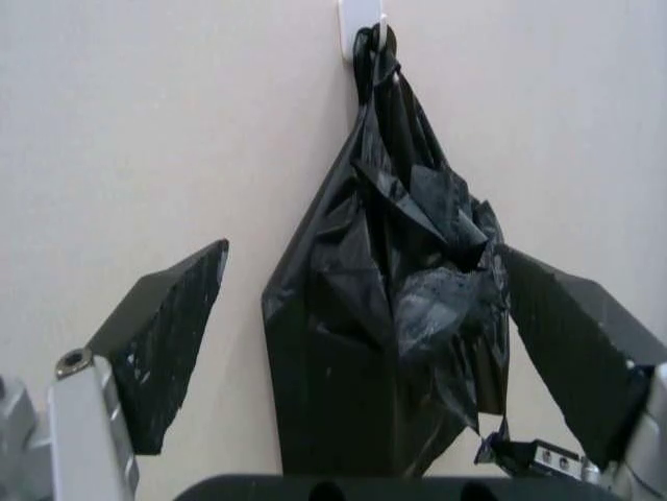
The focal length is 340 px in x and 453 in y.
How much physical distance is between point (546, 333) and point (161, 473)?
346mm

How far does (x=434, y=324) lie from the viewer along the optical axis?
0.782ft

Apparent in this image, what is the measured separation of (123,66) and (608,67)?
71.7cm

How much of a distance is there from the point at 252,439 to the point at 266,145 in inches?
9.11

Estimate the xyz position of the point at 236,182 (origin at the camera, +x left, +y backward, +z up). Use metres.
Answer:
(0.086, -0.310, 0.047)

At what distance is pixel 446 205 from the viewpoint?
0.257 meters

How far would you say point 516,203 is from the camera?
51.1 cm

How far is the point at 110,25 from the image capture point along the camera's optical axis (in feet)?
0.811

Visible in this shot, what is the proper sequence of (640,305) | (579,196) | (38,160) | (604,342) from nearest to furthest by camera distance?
(604,342) → (38,160) → (579,196) → (640,305)

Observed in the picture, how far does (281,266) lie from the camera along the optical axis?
0.316m

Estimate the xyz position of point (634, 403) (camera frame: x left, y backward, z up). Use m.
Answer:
(-0.066, -0.073, -0.025)

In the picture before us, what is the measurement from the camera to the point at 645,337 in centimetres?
7.8

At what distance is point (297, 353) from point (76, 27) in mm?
252

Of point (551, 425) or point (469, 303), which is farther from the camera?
point (551, 425)

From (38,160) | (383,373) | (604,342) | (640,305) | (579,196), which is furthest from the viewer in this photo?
(640,305)

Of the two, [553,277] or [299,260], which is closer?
[553,277]

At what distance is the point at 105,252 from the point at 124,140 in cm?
6.8

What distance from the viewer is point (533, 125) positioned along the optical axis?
50.2cm

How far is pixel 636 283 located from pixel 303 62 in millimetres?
848

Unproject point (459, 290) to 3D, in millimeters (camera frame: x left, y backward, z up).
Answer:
(-92, -241, -21)

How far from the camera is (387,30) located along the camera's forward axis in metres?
0.331

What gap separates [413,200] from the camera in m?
0.268

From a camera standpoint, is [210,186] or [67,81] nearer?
[67,81]
